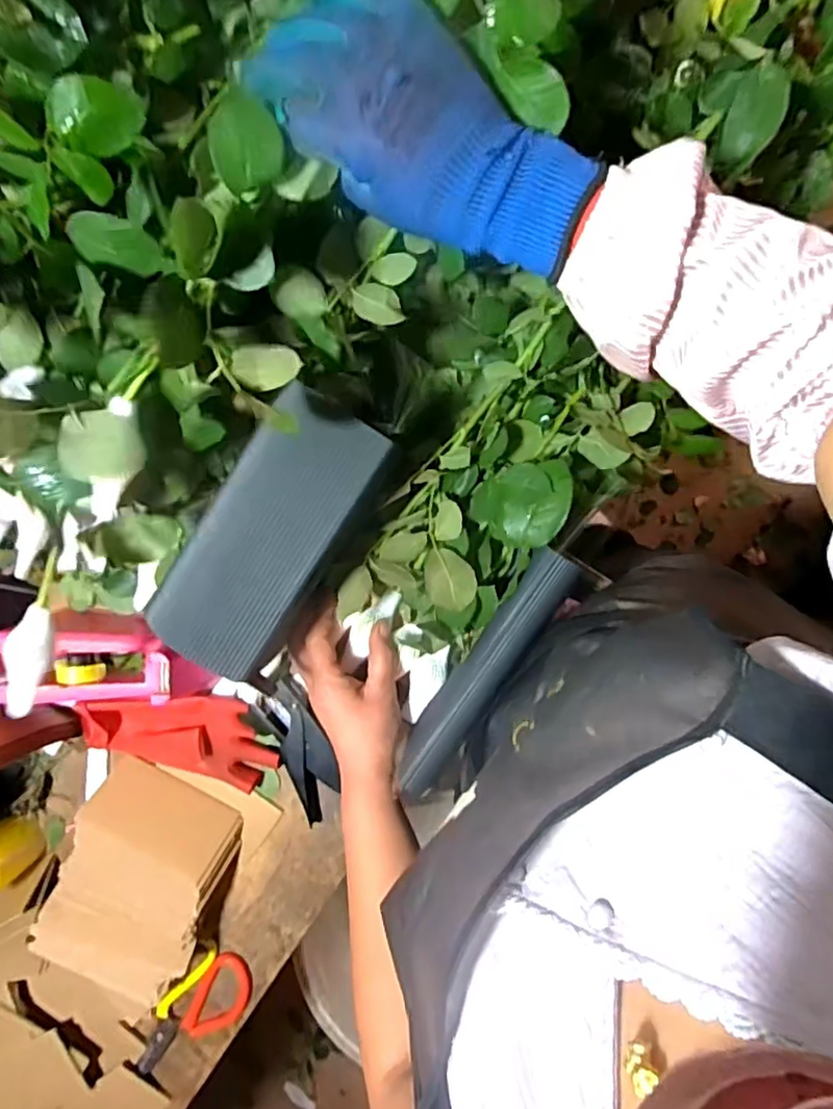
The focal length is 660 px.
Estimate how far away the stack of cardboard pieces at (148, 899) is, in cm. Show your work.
Endpoints: (181, 779), (92, 981)
Physical size ≈ 23.1 cm
Size in pixels = √((181 - 92)² + (981 - 779)²) = 221 px
Distance = focal length · physical size / size in pixels = 660 · 23.1 / 221 = 69.0 cm
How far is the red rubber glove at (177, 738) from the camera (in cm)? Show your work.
Endpoints: (74, 707), (279, 767)
Physical size ≈ 22.0 cm
Size in pixels = √((279 - 74)² + (767 - 707)²) = 214 px
Distance = focal length · physical size / size in pixels = 660 · 22.0 / 214 = 67.9 cm
